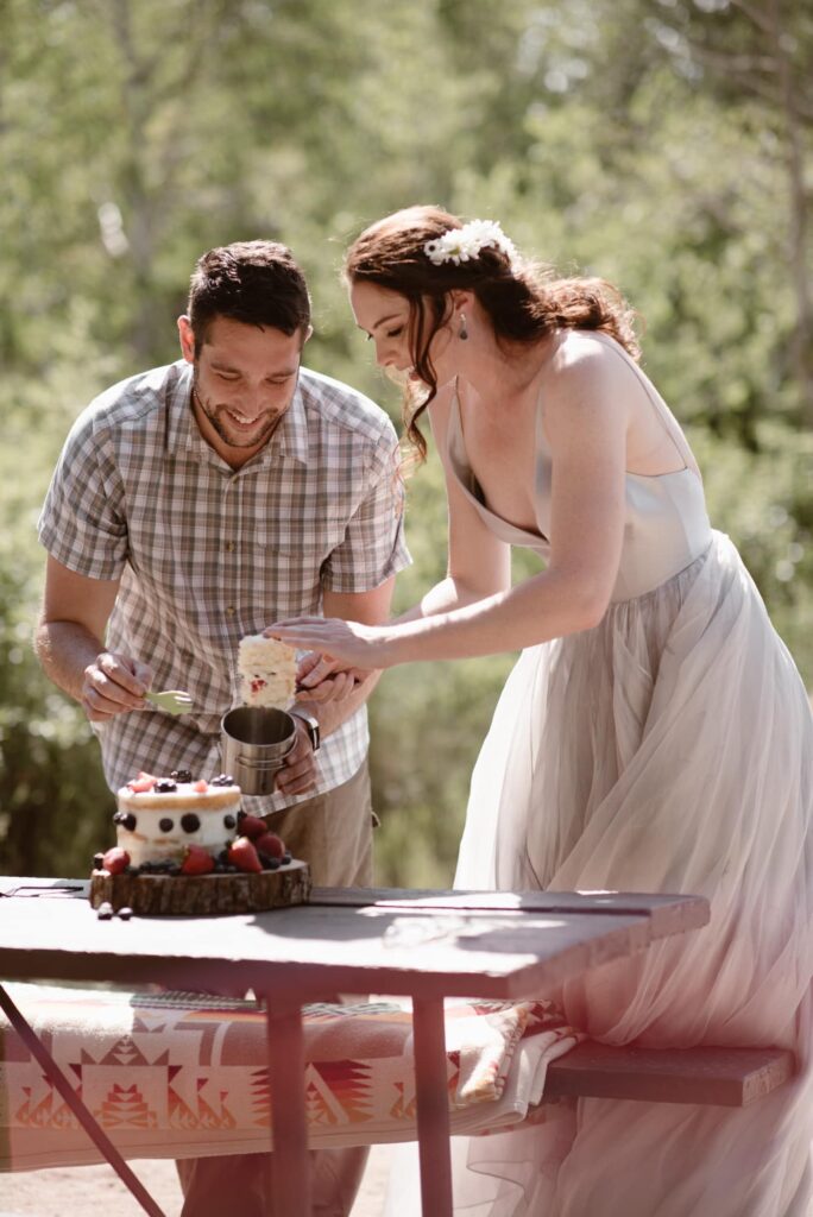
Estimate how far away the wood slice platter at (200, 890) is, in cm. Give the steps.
Edge pixels: (88, 897), (311, 887)
True size ≈ 34.1 cm
Apparent size = √((311 - 88)² + (897 - 887)²) = 223 px
Focal length ≈ 3200 px
Distance = focal length × true size / apparent size = 3200 × 34.1 / 223 = 489.3 cm
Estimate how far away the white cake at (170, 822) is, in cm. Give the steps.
Edge pixels: (115, 822), (238, 822)
True size ≈ 19.1 cm
Apparent size = 238 - 115 = 123 px
Distance = focal length × true size / apparent size = 3200 × 19.1 / 123 = 496.9 cm
